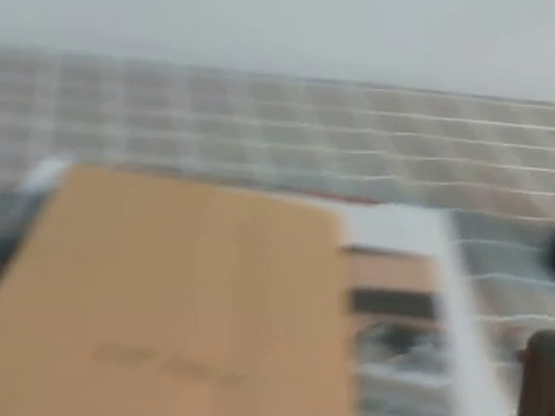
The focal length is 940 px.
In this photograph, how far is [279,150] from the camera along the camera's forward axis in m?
0.62

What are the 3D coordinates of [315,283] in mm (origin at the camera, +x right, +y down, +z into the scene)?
(16, 32, 395)

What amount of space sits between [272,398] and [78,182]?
15.7 cm

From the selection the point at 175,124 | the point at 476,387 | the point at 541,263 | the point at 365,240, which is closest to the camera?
the point at 476,387

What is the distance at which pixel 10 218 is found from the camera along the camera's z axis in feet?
1.38

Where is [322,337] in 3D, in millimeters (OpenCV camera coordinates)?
(17, 49, 363)

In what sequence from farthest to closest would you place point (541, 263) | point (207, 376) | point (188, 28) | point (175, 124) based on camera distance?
point (188, 28) > point (175, 124) > point (541, 263) > point (207, 376)

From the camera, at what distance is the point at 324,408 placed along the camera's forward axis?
328 mm

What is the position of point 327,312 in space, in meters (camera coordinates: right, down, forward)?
(0.020, 0.042, 0.379)

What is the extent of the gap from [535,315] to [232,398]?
23.6 centimetres

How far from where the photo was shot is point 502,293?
517mm

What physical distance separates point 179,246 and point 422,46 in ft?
1.46

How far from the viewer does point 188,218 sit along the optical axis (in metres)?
0.42

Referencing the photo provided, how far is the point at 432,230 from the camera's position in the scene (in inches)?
19.10

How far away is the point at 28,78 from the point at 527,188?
1.134 feet

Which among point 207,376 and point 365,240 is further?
point 365,240

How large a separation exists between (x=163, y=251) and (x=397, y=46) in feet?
1.45

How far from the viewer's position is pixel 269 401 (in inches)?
12.75

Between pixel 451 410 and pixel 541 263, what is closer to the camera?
pixel 451 410

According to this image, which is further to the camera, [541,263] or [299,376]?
[541,263]

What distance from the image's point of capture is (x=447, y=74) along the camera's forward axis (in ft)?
2.62

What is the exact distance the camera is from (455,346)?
395 mm

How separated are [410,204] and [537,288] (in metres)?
0.10
